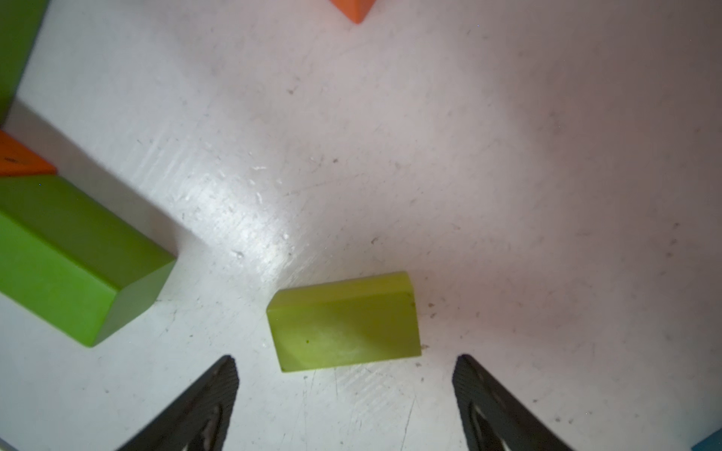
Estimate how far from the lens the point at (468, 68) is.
0.091 m

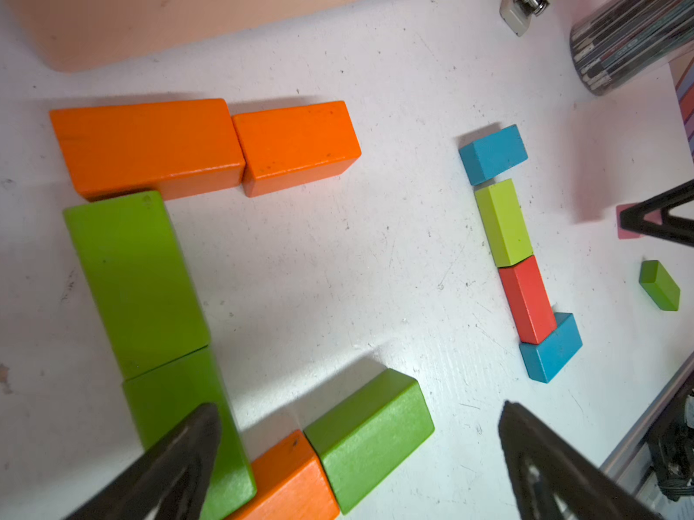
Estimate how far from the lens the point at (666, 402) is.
0.321 m

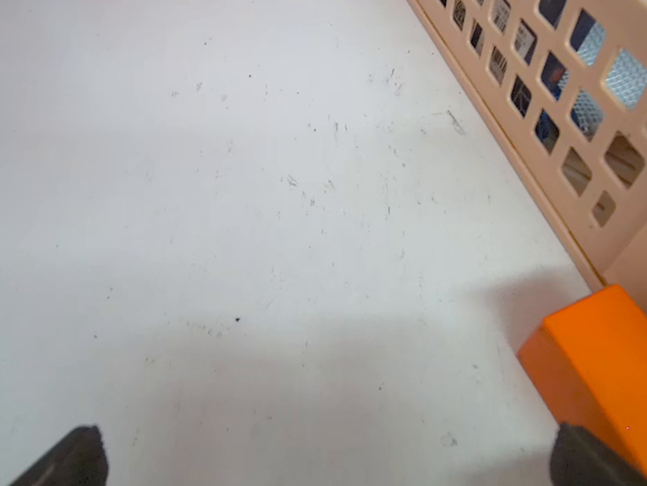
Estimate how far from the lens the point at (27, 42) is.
0.287 m

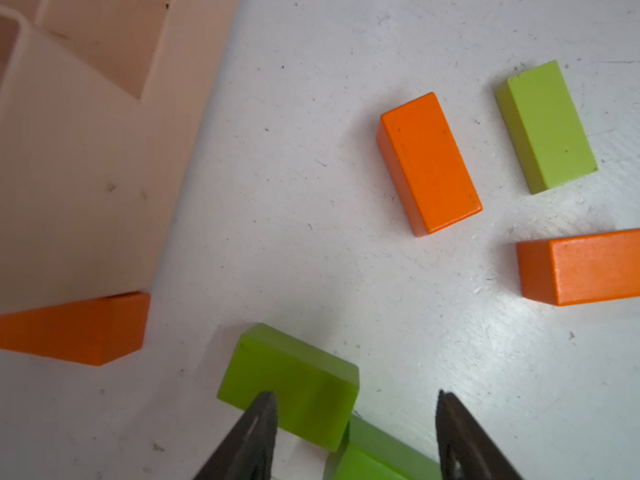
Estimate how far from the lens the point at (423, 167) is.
0.141 m

